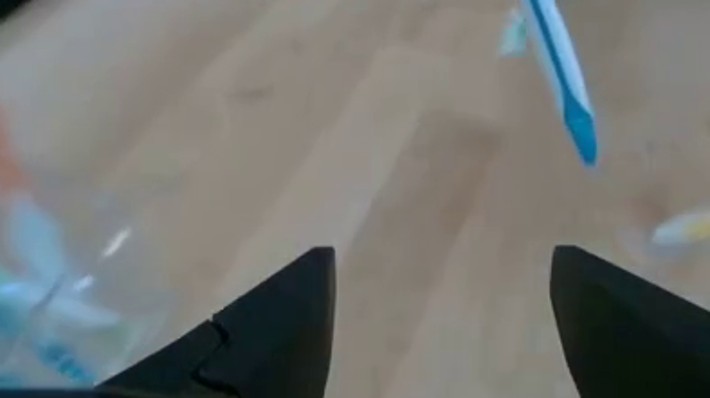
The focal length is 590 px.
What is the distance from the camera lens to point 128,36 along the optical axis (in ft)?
1.286

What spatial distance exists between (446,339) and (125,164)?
0.195 metres

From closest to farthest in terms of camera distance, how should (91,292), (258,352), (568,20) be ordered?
(258,352)
(91,292)
(568,20)

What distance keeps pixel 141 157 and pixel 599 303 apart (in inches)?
11.40

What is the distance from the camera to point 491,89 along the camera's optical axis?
13.72 inches

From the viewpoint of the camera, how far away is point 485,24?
0.386 m

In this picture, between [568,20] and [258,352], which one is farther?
[568,20]

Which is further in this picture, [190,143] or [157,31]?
[157,31]

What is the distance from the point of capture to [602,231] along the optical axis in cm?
28.6

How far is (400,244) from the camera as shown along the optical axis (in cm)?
28.8

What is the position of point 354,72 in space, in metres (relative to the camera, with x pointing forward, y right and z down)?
(0.362, 0.000, -0.079)

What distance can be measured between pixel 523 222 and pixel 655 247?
0.211ft

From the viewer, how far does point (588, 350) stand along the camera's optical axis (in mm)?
90

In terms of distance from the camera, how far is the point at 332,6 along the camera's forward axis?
0.404 m

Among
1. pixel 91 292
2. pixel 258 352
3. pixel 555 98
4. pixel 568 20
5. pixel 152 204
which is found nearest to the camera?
pixel 258 352

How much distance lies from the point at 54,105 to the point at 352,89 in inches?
7.01

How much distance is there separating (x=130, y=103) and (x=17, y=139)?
64 millimetres

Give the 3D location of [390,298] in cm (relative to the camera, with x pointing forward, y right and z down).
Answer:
(27.1, 1.6, 4.5)

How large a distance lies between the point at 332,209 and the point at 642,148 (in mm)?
176

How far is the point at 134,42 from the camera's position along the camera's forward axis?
38.8 cm

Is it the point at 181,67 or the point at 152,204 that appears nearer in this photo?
the point at 152,204

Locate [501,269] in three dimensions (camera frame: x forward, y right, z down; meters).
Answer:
(0.276, 0.070, 0.033)

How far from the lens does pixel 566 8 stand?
394mm
